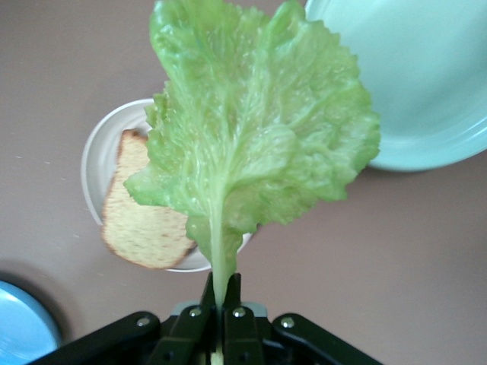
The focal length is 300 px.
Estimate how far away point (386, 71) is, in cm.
25.4
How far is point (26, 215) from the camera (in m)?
0.403
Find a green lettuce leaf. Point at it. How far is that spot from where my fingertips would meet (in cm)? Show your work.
Where the fingertips would meet: at (226, 291), depth ≈ 16.4 cm
Green lettuce leaf: at (264, 123), depth ≈ 12.6 cm
Forward = object depth - fingertip depth = 12.6 - 16.4 = -3.8 cm
Right of the fingertips ≈ 1.9 cm
Down from the fingertips ≈ -8.6 cm
Distance = √(forward² + right² + down²) = √((-3.8)² + 1.9² + (-8.6)²) = 9.6 cm
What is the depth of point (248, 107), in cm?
12.5
